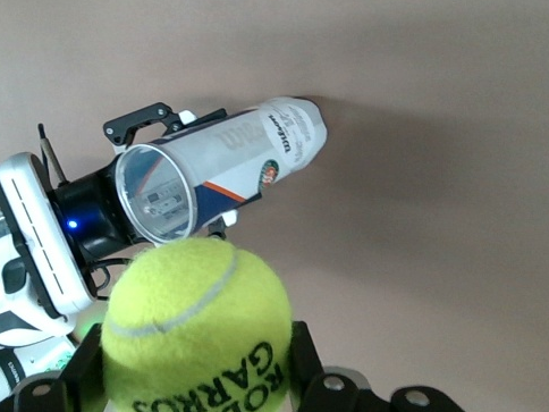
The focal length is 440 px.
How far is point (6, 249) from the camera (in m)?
0.351
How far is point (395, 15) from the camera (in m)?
0.367
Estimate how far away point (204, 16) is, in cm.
48.2
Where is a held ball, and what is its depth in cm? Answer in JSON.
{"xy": [196, 344], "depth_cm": 11.2}
